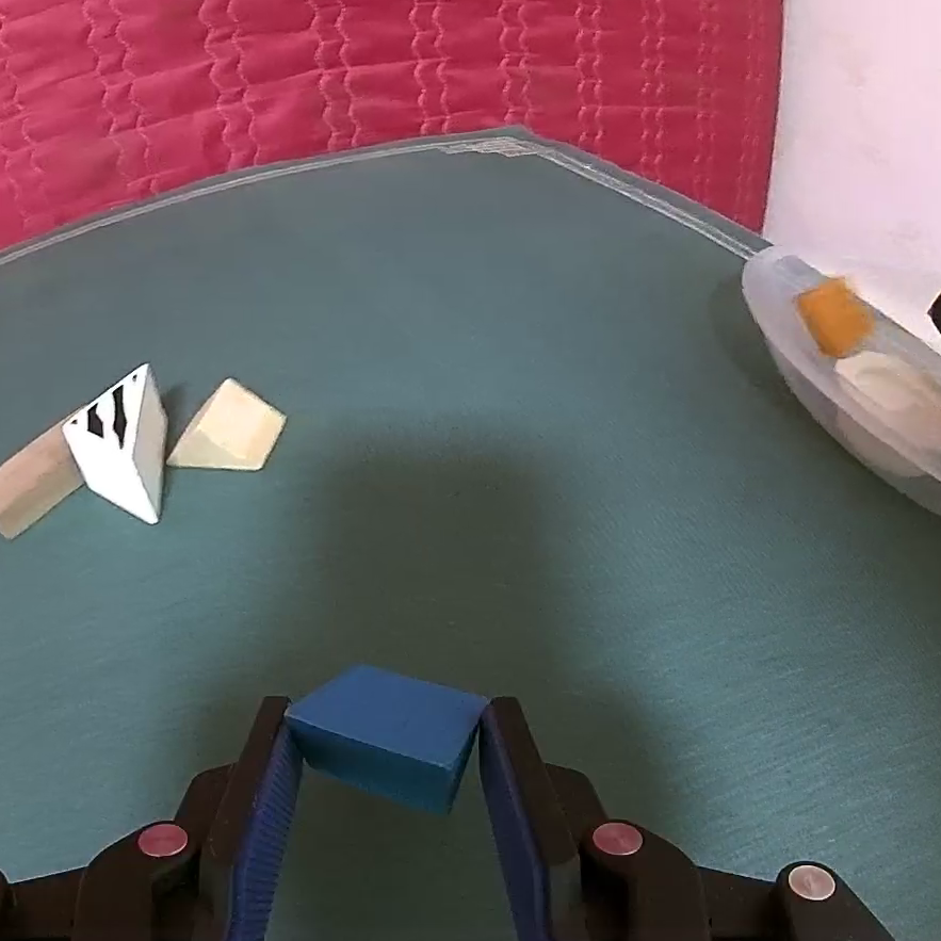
Between the small blue block and the red quilted bedspread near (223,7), the greater distance from the camera belongs to the red quilted bedspread.
For the small blue block, the width is 31 mm.
The red quilted bedspread near (223,7) and the small blue block near (389,734) are 612 mm apart.
